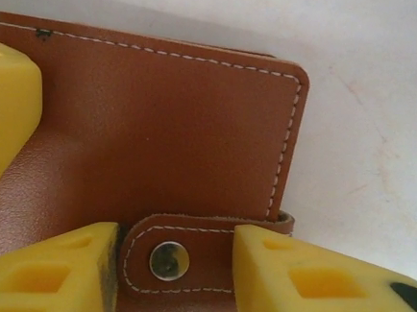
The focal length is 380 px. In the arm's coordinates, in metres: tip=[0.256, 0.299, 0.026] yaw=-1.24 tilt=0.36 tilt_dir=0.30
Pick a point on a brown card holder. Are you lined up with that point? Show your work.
Brown card holder: at (165, 126)
Going straight down, the gripper lands at: (177, 241)
Gap right in the image ≈ -0.003 m
Gap up in the image ≈ 0.029 m
Image right, in the arm's axes = (cos(yaw), sin(yaw)) = (cos(-1.24), sin(-1.24)) = (0.325, -0.946)
Image up, in the arm's axes = (-sin(yaw), cos(yaw)) = (0.946, 0.325)
Move = gap right × image right + gap up × image up = -0.003 × (0.325, -0.946) + 0.029 × (0.946, 0.325) = (0.026, 0.012) m
Target = tip + move = (0.256, 0.299) + (0.026, 0.012) = (0.282, 0.311) m
Distance to move = √(0.026² + 0.012²) = 0.029 m
Lined up (within 0.02 m)? 0.029 ≥ 0.02, so no
